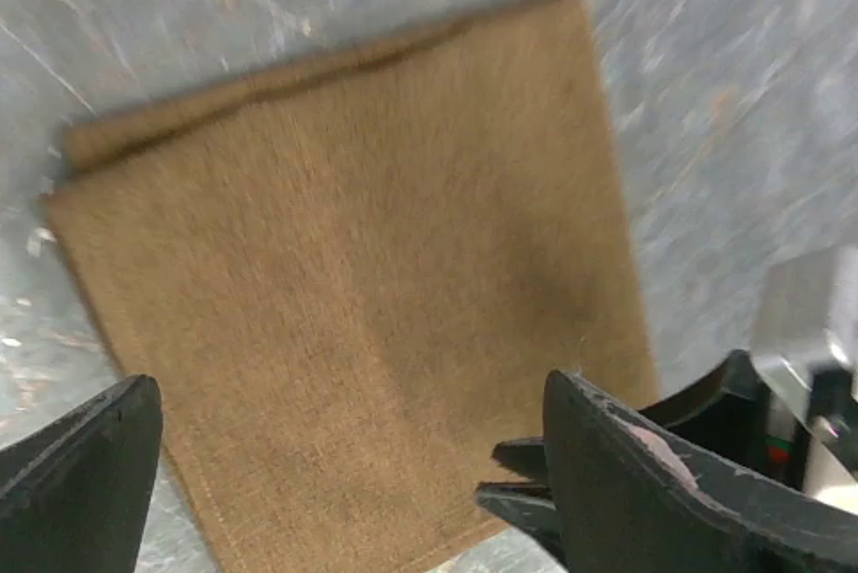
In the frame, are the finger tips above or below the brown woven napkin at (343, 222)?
Below
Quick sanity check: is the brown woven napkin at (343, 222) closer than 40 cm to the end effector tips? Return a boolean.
True
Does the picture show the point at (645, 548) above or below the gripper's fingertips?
Below
